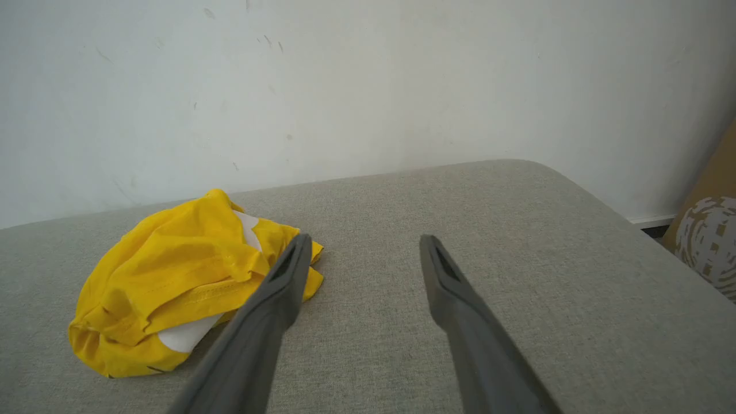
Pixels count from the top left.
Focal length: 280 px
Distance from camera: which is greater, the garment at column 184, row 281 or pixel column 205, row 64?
Pixel column 205, row 64
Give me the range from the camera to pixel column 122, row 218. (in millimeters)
423 millimeters
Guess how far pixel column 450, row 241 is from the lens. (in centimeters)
29.3 centimeters
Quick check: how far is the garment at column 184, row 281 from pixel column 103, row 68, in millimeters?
512 millimeters
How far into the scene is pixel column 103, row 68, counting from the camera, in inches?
18.1 inches
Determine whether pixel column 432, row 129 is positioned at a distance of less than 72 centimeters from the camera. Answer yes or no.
Yes
